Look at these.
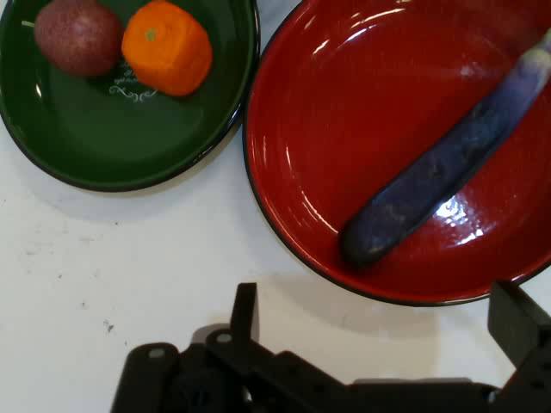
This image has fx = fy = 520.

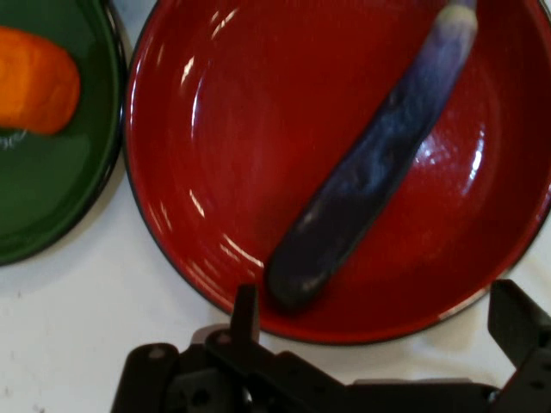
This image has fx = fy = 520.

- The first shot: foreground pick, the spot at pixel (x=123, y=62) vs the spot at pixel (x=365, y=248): the spot at pixel (x=365, y=248)
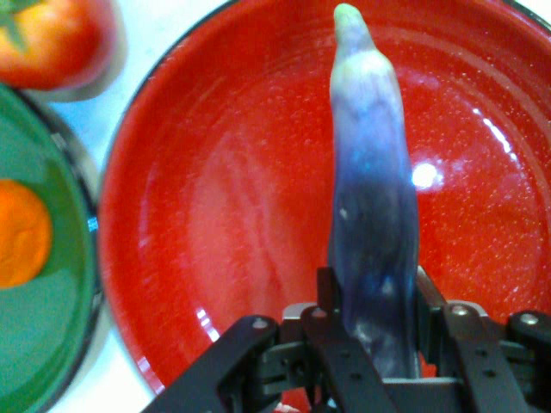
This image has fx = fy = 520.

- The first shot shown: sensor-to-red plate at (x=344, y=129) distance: 39.5 cm
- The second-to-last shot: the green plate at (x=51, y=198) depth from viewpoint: 35.5 cm
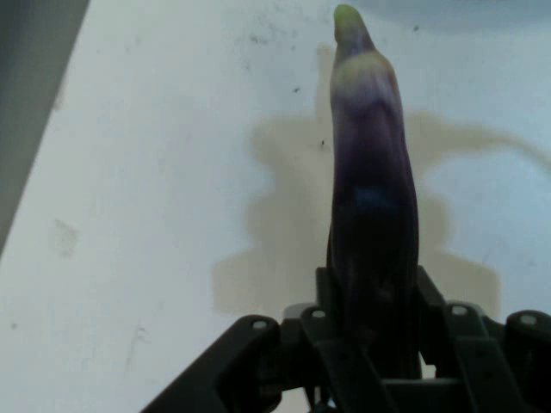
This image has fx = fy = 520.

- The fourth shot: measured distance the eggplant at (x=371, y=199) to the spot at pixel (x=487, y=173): 11.8 cm
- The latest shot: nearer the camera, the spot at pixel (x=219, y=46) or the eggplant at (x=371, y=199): the eggplant at (x=371, y=199)
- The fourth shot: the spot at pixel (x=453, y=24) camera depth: 25.2 cm
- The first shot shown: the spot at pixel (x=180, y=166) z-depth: 38.9 cm
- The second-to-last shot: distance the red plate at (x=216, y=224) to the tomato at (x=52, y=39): 11.6 cm
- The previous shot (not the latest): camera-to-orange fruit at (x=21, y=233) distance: 28.0 cm
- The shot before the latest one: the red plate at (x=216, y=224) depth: 27.7 cm
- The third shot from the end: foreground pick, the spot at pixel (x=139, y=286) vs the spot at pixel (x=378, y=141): the spot at pixel (x=378, y=141)
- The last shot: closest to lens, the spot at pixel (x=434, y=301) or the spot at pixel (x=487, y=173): the spot at pixel (x=434, y=301)
